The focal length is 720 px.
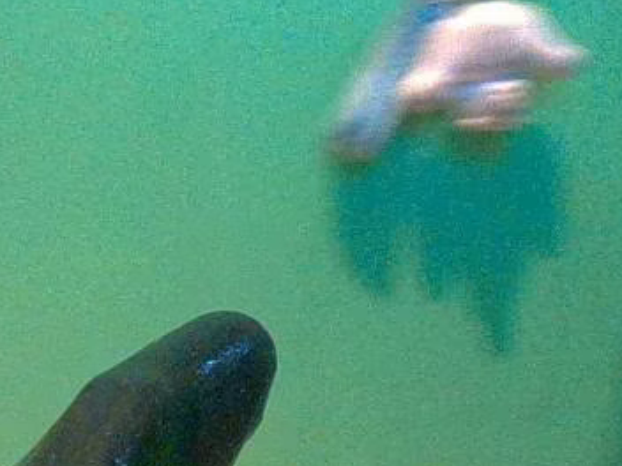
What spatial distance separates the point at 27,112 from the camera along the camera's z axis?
0.742ft

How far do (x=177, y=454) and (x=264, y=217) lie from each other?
170 millimetres

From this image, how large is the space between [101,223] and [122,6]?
66 millimetres

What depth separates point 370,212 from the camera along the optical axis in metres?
0.24

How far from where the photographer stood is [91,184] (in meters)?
0.23

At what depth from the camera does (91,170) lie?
0.23m

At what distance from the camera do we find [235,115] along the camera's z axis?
0.23 metres

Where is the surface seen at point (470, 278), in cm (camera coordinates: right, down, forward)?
(5.8, 1.6, 25.7)

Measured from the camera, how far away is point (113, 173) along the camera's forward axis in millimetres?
235

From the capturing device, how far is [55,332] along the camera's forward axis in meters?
0.25

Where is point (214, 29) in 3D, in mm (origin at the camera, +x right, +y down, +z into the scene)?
(-28, -60, 224)

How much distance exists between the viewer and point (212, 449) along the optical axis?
8.6 centimetres

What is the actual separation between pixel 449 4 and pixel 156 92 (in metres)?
0.09

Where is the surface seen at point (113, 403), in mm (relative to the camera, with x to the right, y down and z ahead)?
(-20, 17, 75)

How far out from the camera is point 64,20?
219 millimetres
